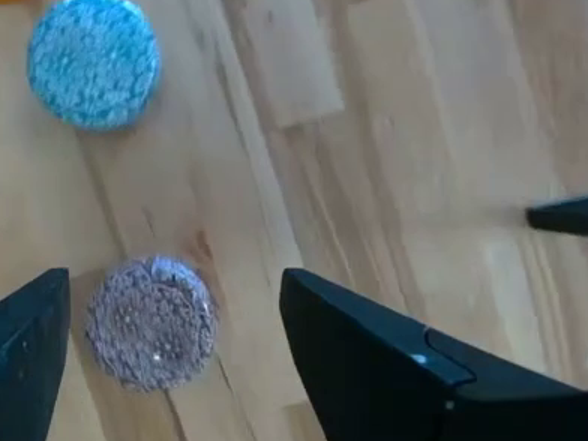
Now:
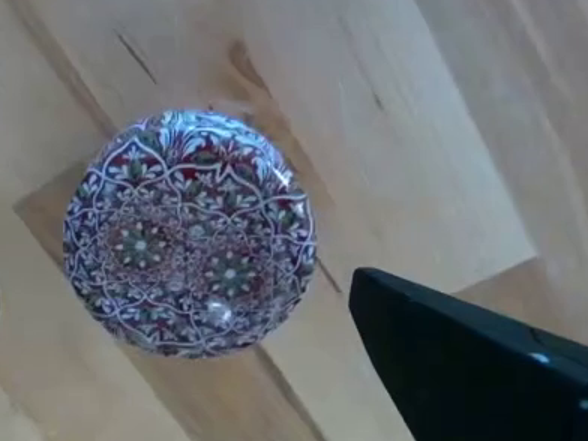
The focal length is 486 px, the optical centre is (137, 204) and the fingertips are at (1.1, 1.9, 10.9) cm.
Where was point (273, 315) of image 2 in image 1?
[184, 375]
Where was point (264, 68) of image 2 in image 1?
[213, 249]
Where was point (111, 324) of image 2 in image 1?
[99, 358]
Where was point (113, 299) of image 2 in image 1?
[104, 344]
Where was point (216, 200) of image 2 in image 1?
[169, 306]
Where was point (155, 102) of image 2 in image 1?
[152, 250]
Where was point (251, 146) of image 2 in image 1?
[193, 284]
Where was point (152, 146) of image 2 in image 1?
[147, 271]
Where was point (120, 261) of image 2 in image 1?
[115, 325]
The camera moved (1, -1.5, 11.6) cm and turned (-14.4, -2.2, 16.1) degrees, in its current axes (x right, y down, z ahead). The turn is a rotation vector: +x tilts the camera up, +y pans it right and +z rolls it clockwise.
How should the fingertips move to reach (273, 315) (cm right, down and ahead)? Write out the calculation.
In image 1: (184, 375)
Lens distortion: small
Corrected for the turn = (184, 375) rotated by (14.4, 2.2, -16.1) degrees = (227, 227)
Shift in y = 227 - 315 = -88 px
Pixels from centre = 227 - 204 = 23 px
Depth = (focal length · move down - pixels from centre · move ahead) / shift = (486 · (-1.5) - 23 · 11.6) / (-88) = (-729 - 266.8) / (-88) = -995.8 / (-88) = 11.3 cm
Right of the camera = (x - centre x) · depth / focal length = (273 - 137) · 11.3 / 486 = 3.2 cm
Down from the camera = (y - centre y) · depth / focal length = (315 - 204) · 11.3 / 486 = 2.6 cm
Offset = (right, down, depth) - fingertips = (3.2, 2.6, 11.3) - (1.1, 1.9, 10.9) = (2.1, 0.7, 0.4) cm
Between the fingers? maybe
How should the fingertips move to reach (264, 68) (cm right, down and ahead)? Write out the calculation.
In image 1: (213, 249)
Lens distortion: small
Corrected for the turn = (213, 249) rotated by (14.4, 2.2, -16.1) degrees = (226, 101)
Shift in x = 226 - 264 = -38 px
Pixels from centre = 226 - 137 = 89 px
Depth = (focal length · move right - pixels from centre · move ahead) / shift = (486 · 1 - 89 · 11.6) / (-38) = (486 - 1032.4) / (-38) = -546.4 / (-38) = 14.4 cm
Right of the camera = (x - centre x) · depth / focal length = (264 - 137) · 14.4 / 486 = 3.8 cm
Down from the camera = (y - centre y) · depth / focal length = (68 - 204) · 14.4 / 486 = -4.0 cm
Offset = (right, down, depth) - fingertips = (3.8, -4.0, 14.4) - (1.1, 1.9, 10.9) = (2.7, -5.9, 3.5) cm
Between the fingers? no
